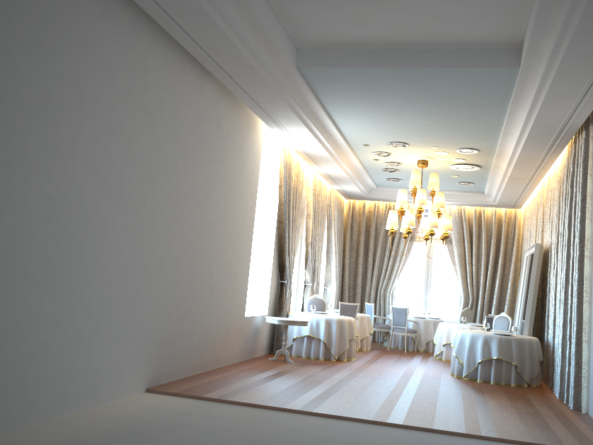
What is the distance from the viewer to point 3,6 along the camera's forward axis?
4.84 meters

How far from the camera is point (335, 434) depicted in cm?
625

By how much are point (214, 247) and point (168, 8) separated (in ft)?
12.9

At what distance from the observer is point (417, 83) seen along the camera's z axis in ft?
28.5

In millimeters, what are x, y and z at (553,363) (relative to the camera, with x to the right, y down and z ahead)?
(4502, 2482, 11024)

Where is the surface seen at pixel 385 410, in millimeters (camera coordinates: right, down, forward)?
(1061, 2245, 7547)

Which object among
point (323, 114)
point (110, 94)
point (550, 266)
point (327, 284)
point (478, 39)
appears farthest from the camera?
point (327, 284)

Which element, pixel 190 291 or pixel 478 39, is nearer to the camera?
pixel 478 39

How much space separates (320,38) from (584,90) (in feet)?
11.0

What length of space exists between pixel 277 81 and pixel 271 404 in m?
4.21

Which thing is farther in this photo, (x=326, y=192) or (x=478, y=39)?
(x=326, y=192)

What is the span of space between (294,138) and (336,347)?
4.14 m

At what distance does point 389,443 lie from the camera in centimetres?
609

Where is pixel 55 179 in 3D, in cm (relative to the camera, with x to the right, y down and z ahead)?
(-215, -39, 561)

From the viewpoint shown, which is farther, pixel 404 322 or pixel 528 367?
pixel 404 322

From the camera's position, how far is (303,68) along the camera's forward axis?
8533mm

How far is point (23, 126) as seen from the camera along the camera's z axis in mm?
5161

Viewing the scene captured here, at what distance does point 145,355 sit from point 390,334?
10067 mm

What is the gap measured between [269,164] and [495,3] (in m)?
6.68

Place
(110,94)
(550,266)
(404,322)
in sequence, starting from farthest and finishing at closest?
(404,322), (550,266), (110,94)

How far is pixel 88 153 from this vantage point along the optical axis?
20.0 ft

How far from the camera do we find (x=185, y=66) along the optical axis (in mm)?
8007

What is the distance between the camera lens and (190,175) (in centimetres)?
839
